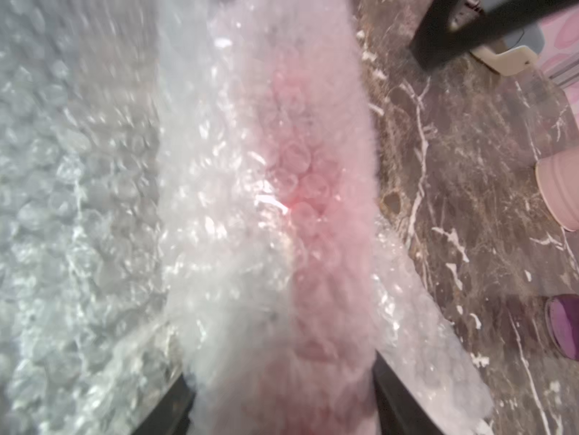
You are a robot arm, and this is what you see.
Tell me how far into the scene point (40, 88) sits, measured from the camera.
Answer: approx. 10.3 cm
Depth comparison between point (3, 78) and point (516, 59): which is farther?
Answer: point (516, 59)
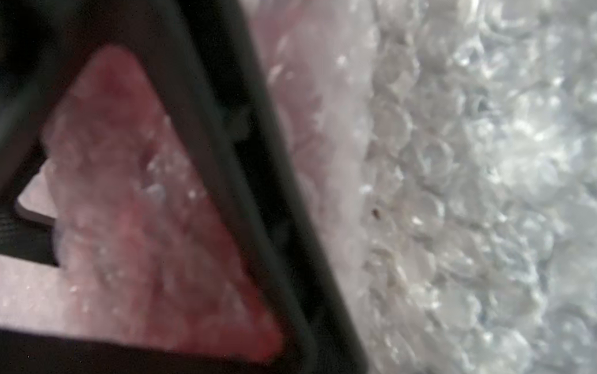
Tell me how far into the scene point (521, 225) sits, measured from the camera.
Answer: approx. 9.8 cm
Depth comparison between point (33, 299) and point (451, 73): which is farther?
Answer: point (33, 299)
